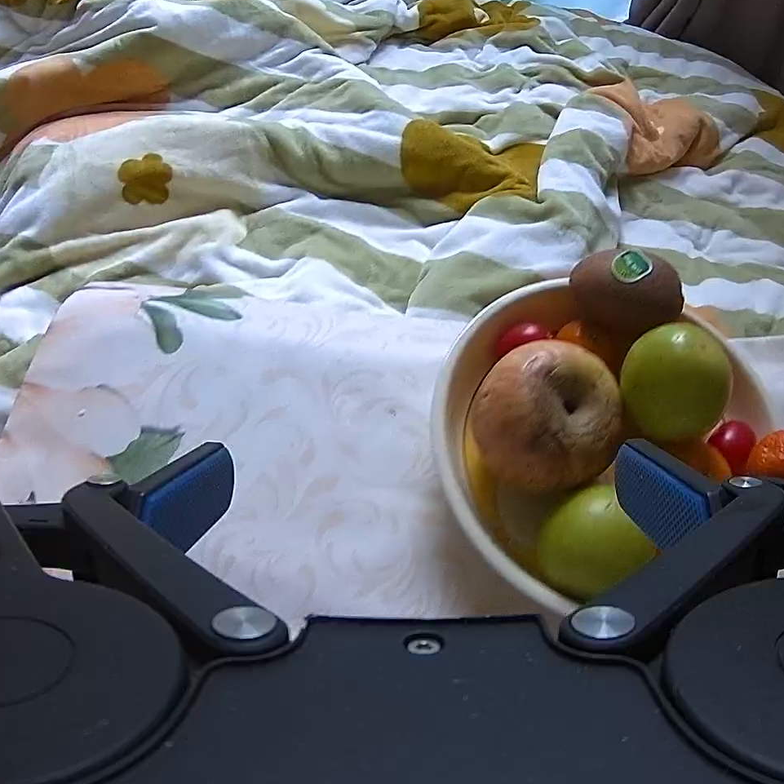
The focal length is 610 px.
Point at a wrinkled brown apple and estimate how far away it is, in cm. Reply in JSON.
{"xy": [547, 411], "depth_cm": 24.5}
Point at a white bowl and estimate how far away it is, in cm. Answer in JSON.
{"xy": [547, 301], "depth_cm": 33.0}
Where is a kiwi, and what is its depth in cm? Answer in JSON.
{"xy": [624, 290], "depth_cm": 29.2}
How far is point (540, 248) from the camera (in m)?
0.567
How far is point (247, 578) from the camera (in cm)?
24.4
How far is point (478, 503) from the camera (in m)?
0.265
